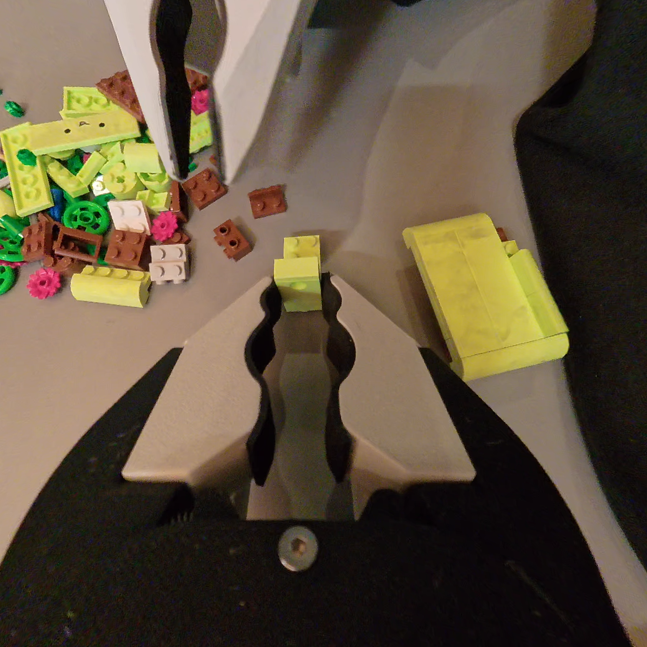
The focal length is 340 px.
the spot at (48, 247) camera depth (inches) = 6
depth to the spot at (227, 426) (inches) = 3
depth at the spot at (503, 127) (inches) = 7
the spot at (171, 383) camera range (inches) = 3
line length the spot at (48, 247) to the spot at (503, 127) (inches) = 9
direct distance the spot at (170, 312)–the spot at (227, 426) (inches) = 4
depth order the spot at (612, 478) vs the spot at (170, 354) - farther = spot at (612, 478)
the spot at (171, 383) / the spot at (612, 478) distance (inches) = 6
